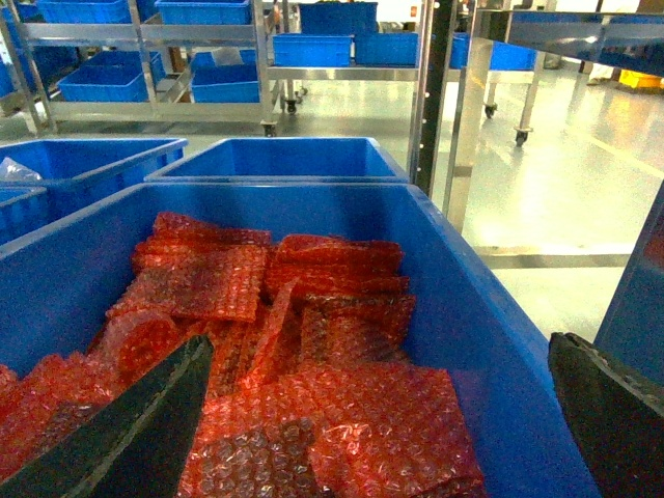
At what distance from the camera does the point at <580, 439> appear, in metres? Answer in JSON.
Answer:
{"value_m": 0.089}
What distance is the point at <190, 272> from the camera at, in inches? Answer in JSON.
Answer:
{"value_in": 16.5}
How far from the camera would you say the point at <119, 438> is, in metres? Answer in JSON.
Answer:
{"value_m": 0.066}
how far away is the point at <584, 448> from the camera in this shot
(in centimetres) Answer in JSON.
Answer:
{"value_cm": 8.8}
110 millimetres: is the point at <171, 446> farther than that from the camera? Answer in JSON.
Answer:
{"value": false}
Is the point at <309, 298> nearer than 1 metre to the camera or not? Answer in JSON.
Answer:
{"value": true}
